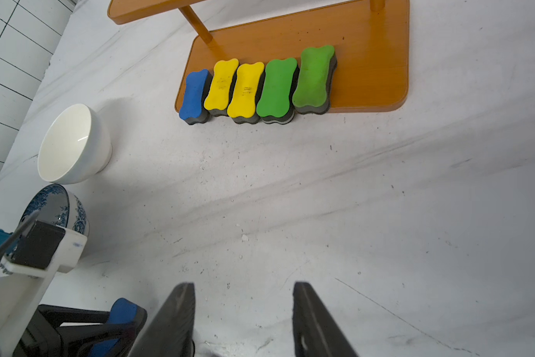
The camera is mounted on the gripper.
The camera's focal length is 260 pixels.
[request] How long does the whiteboard erasers at pixel <276, 89> measure from end to end in cm? Digits only.
[reply] 7.3
[request] How wide must the gripper open to fit around the white bowl at pixel <70, 146> in cm? Digits only.
[reply] 11.8
[request] For a 2 cm opening, is the whiteboard erasers at pixel <276, 89> narrow enough?
[reply] No
[request] How far into the scene is the white bowl at pixel <70, 146>, counting from the camera in cm? Digits only.
[reply] 43.1
[request] What's the range from the camera to the whiteboard erasers at pixel <276, 89> in cm? Digits only.
[reply] 29.6
[request] What is the direct line distance between the shelf at pixel <372, 48> and the white bowl at pixel <70, 146> in cm? Digits only.
[reply] 46.1
